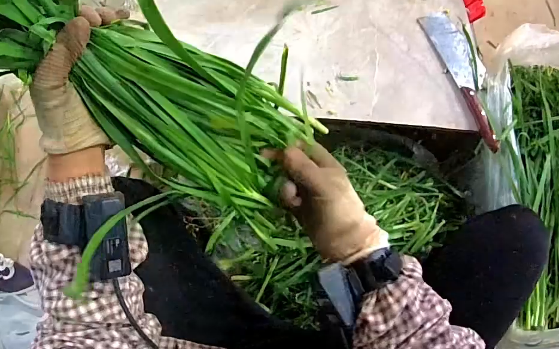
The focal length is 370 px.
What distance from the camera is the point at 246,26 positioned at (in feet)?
2.197

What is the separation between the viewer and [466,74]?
0.587m

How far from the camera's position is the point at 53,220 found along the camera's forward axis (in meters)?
0.263

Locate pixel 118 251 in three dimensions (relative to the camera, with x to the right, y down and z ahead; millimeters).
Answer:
(-123, 62, 262)

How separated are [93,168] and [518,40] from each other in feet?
2.380

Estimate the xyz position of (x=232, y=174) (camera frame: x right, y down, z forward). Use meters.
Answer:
(-0.044, 0.000, 0.345)

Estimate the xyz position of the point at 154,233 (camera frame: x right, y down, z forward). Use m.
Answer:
(-0.209, 0.103, 0.593)

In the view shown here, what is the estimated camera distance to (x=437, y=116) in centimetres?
57.8

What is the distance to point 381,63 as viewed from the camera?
24.22 inches

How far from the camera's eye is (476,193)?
651 millimetres

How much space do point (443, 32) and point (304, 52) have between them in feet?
0.923

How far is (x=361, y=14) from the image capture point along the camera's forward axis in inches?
25.61

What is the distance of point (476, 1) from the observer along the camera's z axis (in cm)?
62.8

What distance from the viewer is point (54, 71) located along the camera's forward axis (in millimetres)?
214
